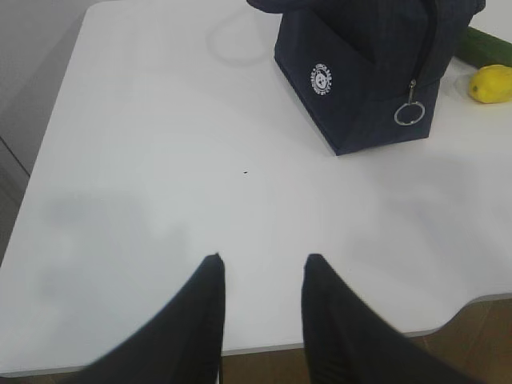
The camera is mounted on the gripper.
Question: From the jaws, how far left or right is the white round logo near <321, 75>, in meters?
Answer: 0.069 m right

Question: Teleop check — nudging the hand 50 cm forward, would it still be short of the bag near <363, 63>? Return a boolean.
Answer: false

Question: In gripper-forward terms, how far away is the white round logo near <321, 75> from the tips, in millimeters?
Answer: around 361 mm

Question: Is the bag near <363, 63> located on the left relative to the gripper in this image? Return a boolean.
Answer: false

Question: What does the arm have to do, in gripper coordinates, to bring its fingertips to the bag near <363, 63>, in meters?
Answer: 0.098 m right, 0.043 m up, 0.293 m forward

